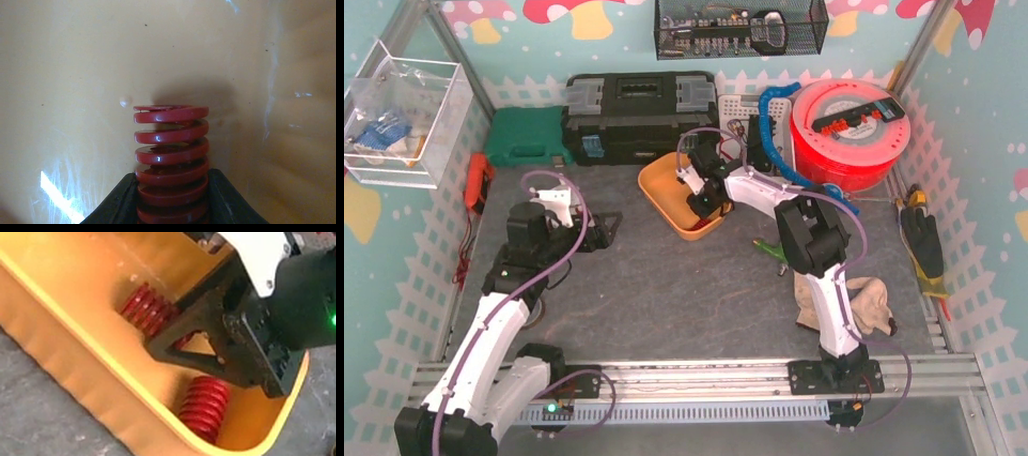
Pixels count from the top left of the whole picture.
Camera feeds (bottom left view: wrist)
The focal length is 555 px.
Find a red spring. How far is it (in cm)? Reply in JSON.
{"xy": [143, 307], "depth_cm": 40.2}
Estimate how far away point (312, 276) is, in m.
0.31
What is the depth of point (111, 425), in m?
0.34
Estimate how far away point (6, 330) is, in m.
0.35
